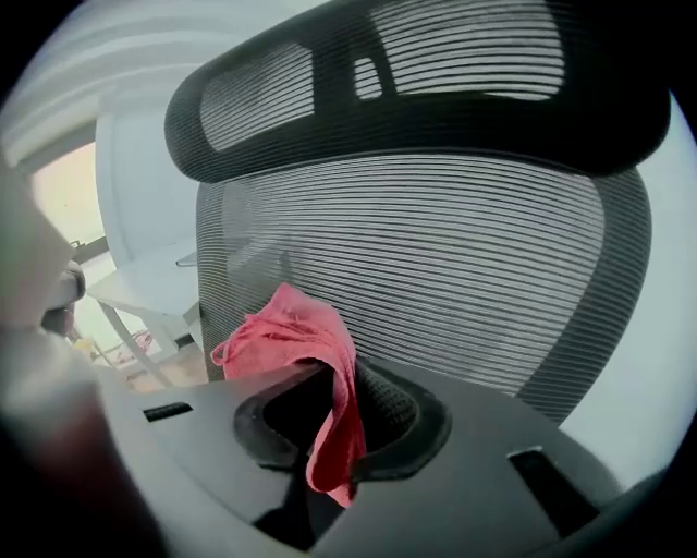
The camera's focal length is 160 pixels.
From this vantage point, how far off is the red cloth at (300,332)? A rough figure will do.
Its depth is about 12cm.

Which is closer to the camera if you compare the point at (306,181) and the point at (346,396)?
The point at (346,396) sits closer.

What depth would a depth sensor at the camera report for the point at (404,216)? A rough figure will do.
Somewhere near 10cm.

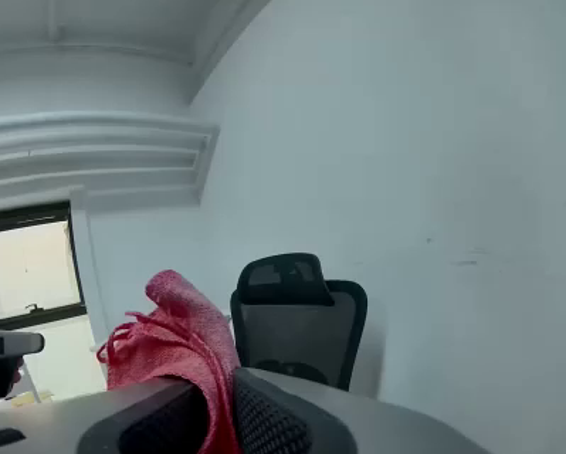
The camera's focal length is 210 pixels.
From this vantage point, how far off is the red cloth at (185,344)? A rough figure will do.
Its depth is about 9cm.

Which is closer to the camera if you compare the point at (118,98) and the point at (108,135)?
The point at (108,135) sits closer.

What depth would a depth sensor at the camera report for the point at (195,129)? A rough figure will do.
Somewhere near 141cm.

